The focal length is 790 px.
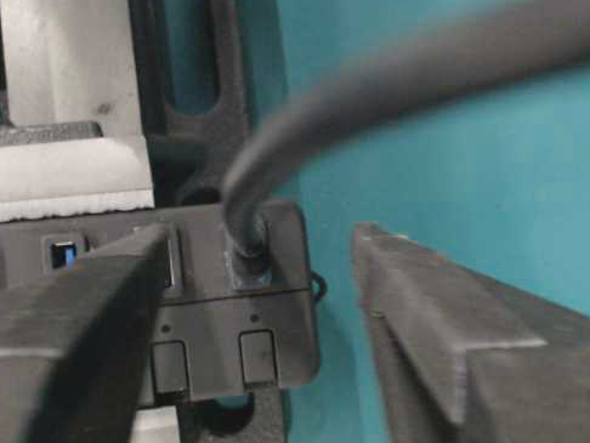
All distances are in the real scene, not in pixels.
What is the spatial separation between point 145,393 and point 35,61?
0.305 feet

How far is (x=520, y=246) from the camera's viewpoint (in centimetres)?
25.3

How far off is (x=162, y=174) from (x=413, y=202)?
3.22 inches

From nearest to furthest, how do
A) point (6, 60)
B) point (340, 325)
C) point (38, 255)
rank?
point (38, 255), point (6, 60), point (340, 325)

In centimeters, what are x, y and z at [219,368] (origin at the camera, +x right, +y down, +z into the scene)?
(-1.7, 3.4, 18.0)

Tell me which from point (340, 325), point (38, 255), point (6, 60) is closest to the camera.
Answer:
point (38, 255)

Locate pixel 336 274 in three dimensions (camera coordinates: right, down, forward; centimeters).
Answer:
(1.3, 1.6, 24.2)

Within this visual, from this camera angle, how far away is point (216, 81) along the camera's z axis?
240 mm

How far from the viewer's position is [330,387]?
0.782 ft

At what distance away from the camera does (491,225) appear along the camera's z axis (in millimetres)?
252

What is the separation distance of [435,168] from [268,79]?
0.194 ft

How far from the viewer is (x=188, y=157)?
8.93 inches

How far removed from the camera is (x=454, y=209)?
250 mm

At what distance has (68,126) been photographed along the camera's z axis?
18.7cm

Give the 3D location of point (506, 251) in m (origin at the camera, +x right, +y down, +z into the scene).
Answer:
(0.067, 0.010, 0.252)

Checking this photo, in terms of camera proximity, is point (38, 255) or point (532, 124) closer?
point (38, 255)

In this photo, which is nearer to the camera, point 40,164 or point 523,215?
point 40,164

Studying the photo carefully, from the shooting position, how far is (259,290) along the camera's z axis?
18.3 centimetres

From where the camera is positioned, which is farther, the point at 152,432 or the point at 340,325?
the point at 340,325

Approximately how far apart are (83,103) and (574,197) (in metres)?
0.16

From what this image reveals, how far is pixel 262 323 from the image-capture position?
0.18m

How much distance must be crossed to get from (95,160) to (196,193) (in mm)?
50
